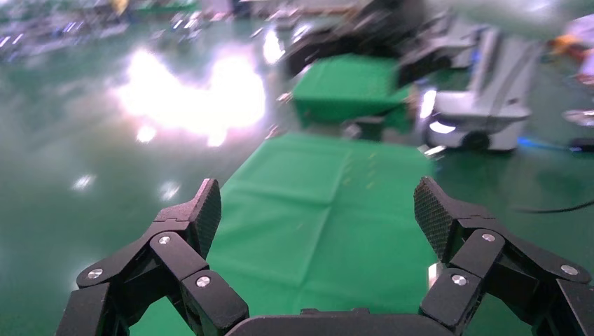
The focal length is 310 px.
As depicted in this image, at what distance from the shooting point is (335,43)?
1.089 feet

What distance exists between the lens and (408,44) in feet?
1.068

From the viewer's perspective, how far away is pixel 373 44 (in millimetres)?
331

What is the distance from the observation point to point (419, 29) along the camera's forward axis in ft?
1.057

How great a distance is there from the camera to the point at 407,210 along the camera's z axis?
862mm

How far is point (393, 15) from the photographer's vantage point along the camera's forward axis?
1.034 feet

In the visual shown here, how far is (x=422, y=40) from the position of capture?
324 millimetres

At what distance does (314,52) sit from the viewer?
1.093 feet

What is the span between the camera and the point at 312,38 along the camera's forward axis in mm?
330
